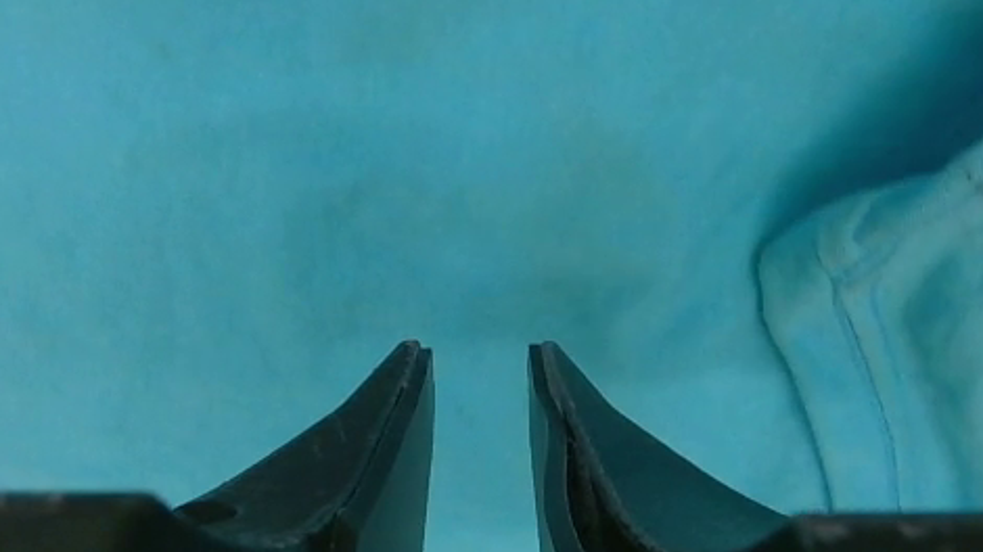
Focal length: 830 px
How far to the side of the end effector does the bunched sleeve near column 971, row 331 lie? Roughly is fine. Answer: About 4 in right, I think.
